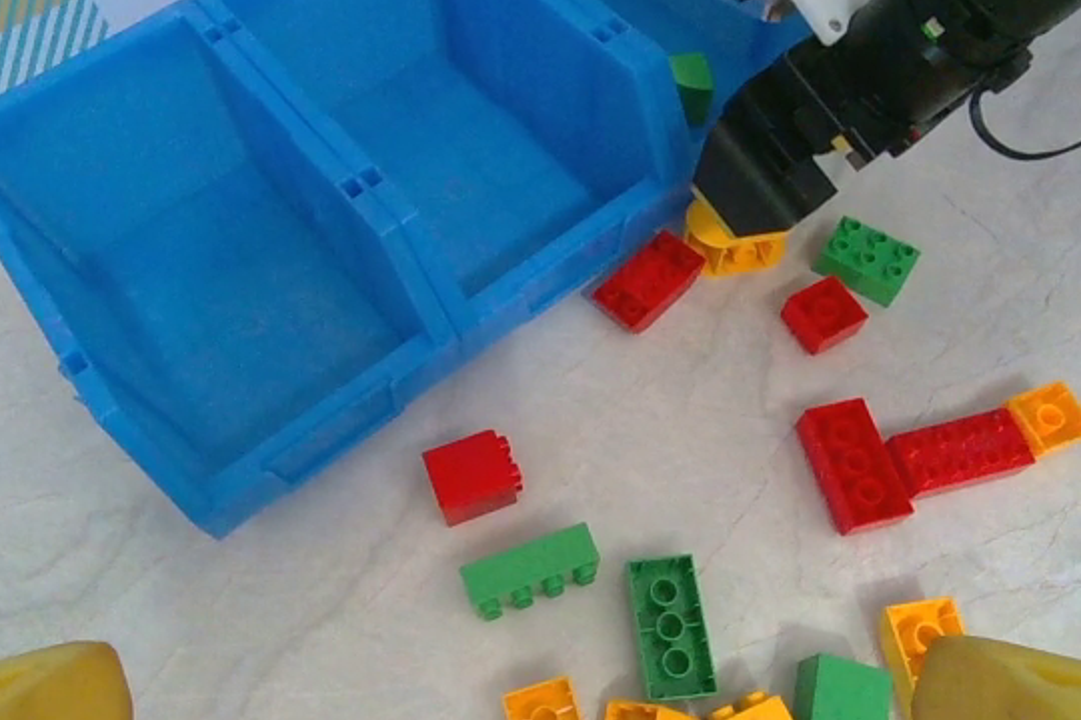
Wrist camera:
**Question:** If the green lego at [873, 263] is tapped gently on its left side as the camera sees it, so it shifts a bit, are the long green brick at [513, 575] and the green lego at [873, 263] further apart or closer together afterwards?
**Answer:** further apart

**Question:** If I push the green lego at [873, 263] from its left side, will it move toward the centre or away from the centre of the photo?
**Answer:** away from the centre

